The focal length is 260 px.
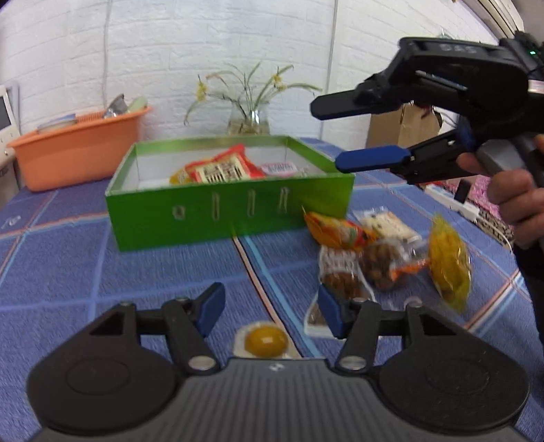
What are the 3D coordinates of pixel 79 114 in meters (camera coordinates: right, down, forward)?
(-0.509, -0.282, 0.495)

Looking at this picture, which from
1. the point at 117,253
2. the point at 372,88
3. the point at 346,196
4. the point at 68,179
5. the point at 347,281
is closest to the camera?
the point at 372,88

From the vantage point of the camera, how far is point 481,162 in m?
0.120

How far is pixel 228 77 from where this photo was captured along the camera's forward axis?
2.012 feet

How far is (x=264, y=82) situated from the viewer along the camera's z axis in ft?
2.152

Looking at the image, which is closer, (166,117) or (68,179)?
(68,179)

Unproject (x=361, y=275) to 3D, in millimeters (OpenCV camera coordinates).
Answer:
(81, 49, 219)

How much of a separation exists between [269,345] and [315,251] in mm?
137

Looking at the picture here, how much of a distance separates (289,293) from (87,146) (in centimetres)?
40.5

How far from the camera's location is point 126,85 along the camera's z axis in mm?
519

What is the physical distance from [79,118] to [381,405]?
752 millimetres

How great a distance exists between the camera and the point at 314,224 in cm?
26.4

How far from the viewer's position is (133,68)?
0.503 meters

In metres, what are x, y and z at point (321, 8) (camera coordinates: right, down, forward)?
(0.145, -0.652, 0.578)

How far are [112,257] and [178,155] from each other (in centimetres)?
22.4

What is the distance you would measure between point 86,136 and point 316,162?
0.385 meters

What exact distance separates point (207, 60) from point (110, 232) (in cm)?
53.1

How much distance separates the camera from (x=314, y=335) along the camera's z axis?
178mm

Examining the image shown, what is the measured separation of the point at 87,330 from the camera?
2.51 inches

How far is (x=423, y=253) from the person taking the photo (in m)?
0.227

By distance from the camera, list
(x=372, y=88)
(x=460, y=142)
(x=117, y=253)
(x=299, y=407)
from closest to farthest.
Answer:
(x=299, y=407), (x=372, y=88), (x=460, y=142), (x=117, y=253)

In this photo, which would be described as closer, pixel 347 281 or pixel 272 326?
pixel 272 326
